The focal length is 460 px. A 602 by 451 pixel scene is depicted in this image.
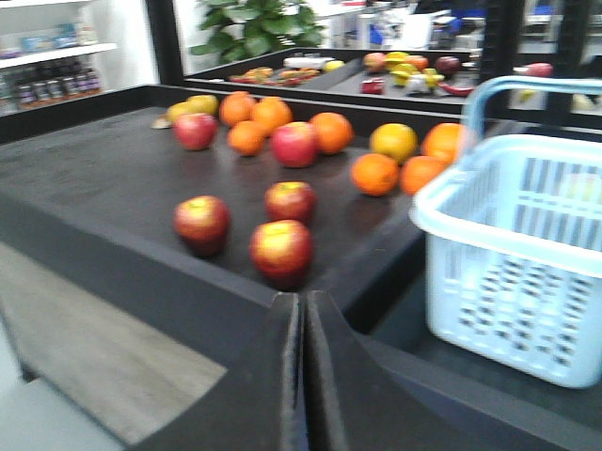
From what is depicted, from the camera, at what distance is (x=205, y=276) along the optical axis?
0.490 meters

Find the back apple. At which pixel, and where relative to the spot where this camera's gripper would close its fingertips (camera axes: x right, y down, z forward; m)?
(290, 201), offset (-0.011, -0.045, 0.533)

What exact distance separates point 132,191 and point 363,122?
0.554 metres

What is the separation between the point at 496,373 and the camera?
43.8cm

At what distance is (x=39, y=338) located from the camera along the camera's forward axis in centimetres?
115.7

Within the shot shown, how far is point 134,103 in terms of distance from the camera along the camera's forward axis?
1.533m

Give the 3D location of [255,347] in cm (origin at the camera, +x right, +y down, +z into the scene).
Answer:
(-0.8, 2.6, 8.9)

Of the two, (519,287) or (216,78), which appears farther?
(216,78)

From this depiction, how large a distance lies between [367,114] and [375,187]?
0.379 metres

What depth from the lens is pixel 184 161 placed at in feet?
3.428

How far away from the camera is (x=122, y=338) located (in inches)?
33.88

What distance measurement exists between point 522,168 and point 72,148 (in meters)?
1.027

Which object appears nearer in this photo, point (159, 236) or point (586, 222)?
point (586, 222)

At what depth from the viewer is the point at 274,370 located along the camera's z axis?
0.263ft

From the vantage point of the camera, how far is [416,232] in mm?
548

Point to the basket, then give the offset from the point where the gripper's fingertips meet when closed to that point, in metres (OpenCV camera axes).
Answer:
(513, 255), offset (0.170, 0.004, 0.249)

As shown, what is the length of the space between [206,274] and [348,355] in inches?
16.63

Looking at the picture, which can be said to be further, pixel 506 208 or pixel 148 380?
pixel 148 380

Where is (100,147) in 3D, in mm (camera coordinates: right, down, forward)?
(-490, -160, 1167)
